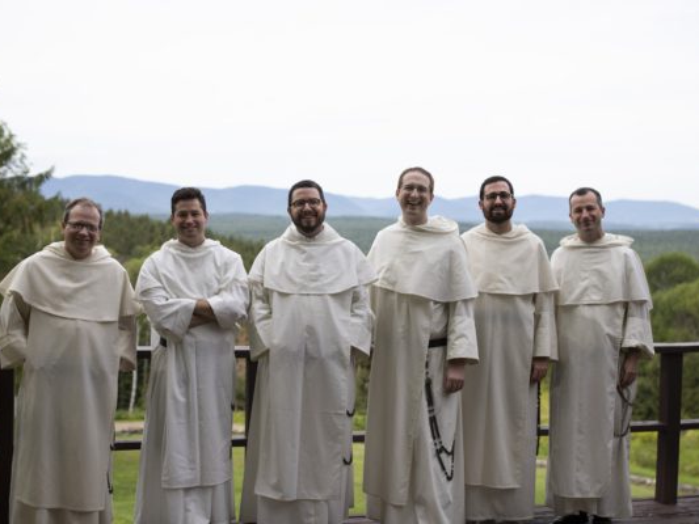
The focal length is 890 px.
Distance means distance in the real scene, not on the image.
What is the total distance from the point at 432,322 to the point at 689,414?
32.7 m

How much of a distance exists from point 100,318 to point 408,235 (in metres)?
1.67

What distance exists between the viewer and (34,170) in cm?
3201

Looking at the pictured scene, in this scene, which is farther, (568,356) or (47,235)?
(47,235)

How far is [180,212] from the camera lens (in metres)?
4.48

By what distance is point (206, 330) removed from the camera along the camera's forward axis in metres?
4.43

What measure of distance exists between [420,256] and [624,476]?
1.79m

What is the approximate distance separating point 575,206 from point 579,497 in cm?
164

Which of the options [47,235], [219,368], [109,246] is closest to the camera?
[219,368]

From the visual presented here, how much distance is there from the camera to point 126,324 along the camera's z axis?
460 centimetres

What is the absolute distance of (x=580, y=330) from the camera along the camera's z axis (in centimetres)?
505

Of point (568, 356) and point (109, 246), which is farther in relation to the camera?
point (109, 246)

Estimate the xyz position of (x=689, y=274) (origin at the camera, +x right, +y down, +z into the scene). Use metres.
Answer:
(17.37, 0.64, 45.92)

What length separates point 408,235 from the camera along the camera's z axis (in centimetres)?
483

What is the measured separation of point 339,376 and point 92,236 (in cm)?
142

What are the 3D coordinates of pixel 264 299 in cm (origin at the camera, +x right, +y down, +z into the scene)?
(-44, 19, 462)

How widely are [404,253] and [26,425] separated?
2104 millimetres

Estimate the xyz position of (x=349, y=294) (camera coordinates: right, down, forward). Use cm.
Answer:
(0, 17, 459)

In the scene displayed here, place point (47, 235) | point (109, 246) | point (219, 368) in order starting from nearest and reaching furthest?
point (219, 368) → point (47, 235) → point (109, 246)

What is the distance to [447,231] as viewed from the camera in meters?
4.81

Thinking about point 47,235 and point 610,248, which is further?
point 47,235

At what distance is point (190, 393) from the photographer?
4.40m

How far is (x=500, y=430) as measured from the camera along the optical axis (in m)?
4.88
